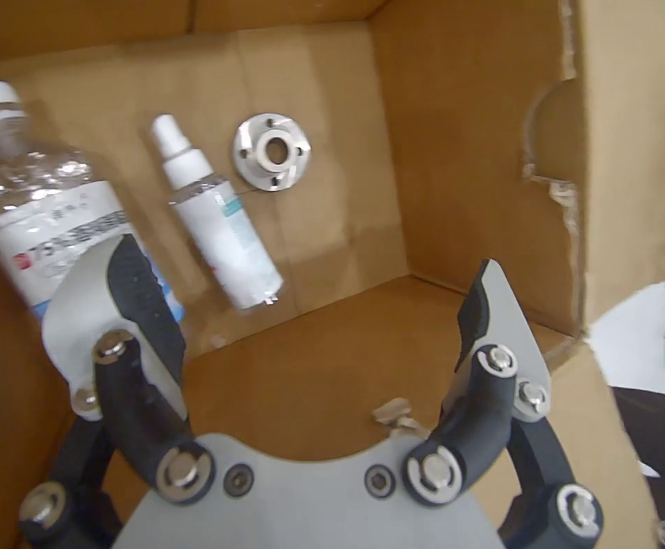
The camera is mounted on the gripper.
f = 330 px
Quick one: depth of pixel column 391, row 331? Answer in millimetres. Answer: Approximately 240 millimetres
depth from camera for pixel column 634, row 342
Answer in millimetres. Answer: Approximately 1845 millimetres
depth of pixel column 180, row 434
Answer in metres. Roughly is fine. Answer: Approximately 0.07 metres
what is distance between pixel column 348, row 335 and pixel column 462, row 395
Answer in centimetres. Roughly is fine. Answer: Approximately 17 centimetres
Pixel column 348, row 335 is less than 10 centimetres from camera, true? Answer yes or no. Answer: No
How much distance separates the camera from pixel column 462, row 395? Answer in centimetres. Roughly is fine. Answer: Approximately 8 centimetres
